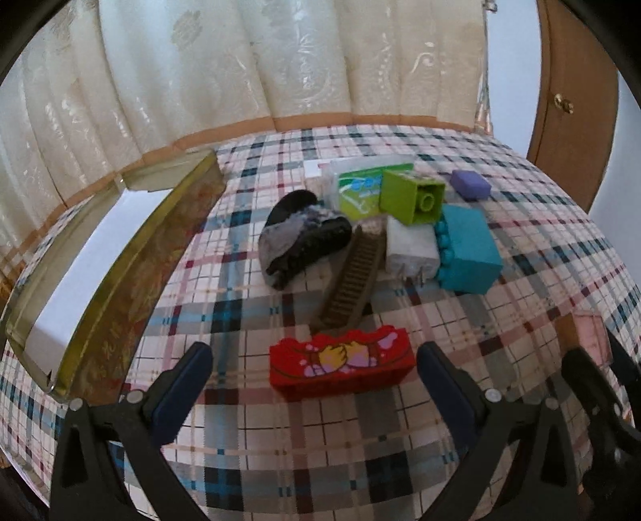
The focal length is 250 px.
<question>What's the range from the camera to the spot at (188, 156)?</question>
<answer>Looks like 10 inches.</answer>
<question>What is the distance between the spot at (256, 153) and the spot at (274, 301), measured point to point?</question>
<answer>I'd say 11 inches.</answer>
<question>What's the distance to the spot at (418, 397) from the camera position?</question>
<answer>4 inches from the camera.</answer>
